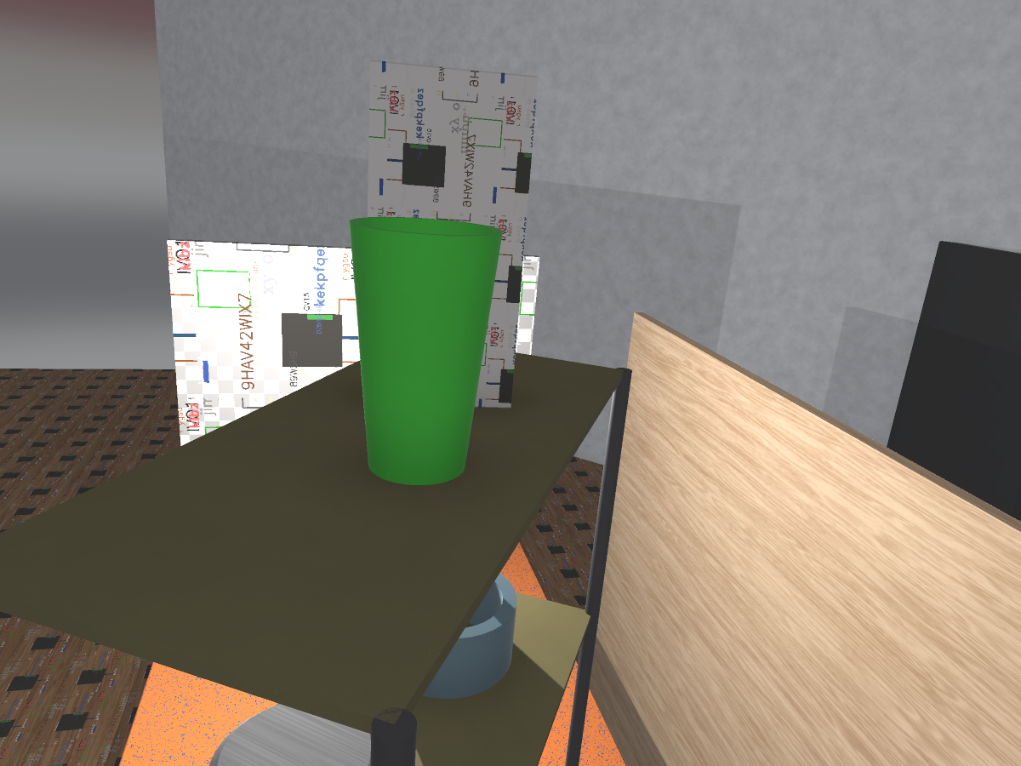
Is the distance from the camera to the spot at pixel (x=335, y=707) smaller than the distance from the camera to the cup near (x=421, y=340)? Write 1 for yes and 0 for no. 1
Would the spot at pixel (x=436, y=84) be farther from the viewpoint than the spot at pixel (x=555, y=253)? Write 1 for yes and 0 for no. 0
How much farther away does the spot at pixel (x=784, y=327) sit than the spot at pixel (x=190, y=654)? about 117.5 inches
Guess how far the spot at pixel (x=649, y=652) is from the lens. about 56.6 inches
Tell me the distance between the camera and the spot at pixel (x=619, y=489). about 62.3 inches
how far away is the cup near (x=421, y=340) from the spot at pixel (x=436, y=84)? about 6.0 inches
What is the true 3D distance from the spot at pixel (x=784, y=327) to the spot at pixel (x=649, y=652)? about 84.1 inches
